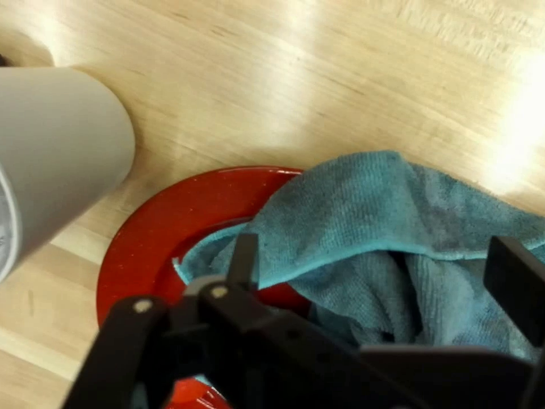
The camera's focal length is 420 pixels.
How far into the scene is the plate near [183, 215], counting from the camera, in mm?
270 millimetres
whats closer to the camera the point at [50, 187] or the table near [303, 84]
the point at [50, 187]
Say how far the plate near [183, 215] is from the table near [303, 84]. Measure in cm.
11.1 centimetres
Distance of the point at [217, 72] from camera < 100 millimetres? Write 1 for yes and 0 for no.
0
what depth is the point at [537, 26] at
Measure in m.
0.209 metres
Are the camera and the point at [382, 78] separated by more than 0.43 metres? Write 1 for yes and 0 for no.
0
